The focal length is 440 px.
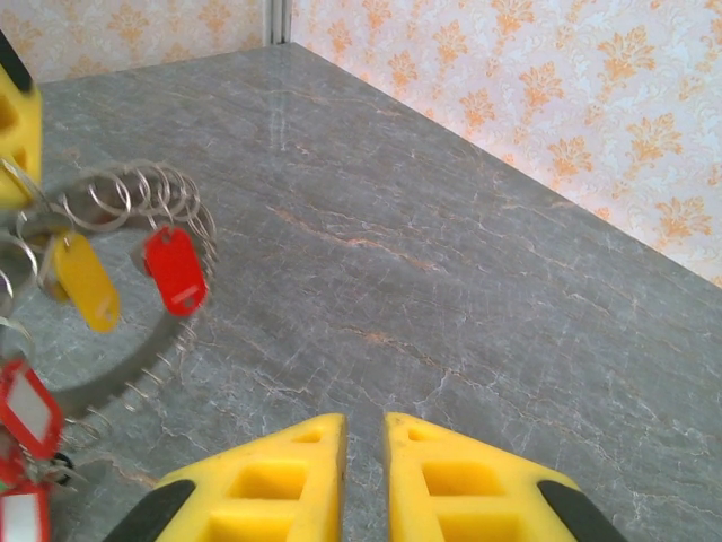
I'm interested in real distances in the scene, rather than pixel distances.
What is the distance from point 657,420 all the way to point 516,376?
0.112 meters

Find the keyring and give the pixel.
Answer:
(119, 383)

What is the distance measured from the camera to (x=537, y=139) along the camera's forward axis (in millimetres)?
564

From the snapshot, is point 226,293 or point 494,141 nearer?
point 226,293

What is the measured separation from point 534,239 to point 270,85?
434mm

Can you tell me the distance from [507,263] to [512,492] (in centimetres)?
40.1

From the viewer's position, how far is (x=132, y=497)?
0.248 metres

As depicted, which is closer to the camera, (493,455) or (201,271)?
(493,455)

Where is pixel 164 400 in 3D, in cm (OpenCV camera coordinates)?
(-13.4, 8.8, 29.1)

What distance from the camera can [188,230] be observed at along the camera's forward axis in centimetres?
21.6

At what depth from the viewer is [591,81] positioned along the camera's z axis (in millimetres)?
494

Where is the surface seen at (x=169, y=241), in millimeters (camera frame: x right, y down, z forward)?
(-89, -12, 200)

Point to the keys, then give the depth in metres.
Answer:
(175, 270), 0.206 metres

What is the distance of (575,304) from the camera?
1.363ft

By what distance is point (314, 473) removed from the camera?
0.218 ft

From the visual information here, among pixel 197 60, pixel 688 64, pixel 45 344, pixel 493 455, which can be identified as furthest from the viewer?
pixel 197 60

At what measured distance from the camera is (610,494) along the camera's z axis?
0.958ft

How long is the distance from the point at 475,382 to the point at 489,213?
0.739ft

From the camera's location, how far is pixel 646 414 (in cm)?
34.0
